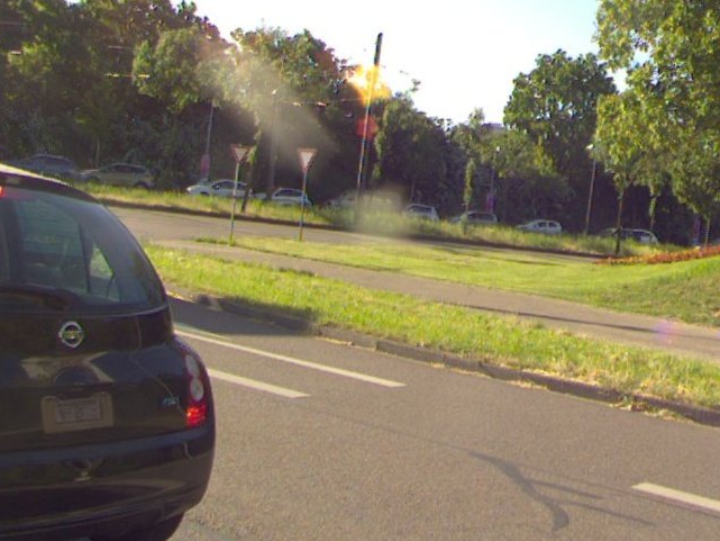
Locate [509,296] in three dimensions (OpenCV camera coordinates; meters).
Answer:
(3.19, 0.53, 23.22)

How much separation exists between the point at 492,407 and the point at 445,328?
408 cm

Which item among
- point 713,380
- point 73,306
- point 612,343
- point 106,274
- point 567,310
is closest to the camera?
point 73,306

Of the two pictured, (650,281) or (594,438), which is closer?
(594,438)

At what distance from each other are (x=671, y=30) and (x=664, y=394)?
36.4 ft

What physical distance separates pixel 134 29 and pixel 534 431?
73870mm

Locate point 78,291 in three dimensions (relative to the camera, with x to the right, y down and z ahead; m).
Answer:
(-1.01, 0.07, 4.23)

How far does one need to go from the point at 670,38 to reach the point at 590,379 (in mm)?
10628

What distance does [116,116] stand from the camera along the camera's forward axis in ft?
252

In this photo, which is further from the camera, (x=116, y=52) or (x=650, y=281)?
(x=116, y=52)

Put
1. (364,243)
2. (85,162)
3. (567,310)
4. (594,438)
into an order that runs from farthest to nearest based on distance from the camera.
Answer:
(85,162)
(364,243)
(567,310)
(594,438)

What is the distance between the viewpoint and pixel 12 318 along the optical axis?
3.89 meters

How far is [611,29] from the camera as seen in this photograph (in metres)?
22.6

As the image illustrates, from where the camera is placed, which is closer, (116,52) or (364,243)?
(364,243)

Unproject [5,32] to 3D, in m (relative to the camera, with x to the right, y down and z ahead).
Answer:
(-21.05, -13.85, 70.08)

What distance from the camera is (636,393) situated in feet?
34.7

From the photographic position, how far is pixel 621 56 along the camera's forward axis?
78.3 feet

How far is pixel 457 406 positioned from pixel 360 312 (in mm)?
5499

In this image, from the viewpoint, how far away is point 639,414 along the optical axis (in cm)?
1022

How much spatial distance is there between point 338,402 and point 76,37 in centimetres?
7055

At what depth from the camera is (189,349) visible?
4.66 metres

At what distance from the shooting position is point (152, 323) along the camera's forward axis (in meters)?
4.43

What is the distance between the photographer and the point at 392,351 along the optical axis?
12.5 metres
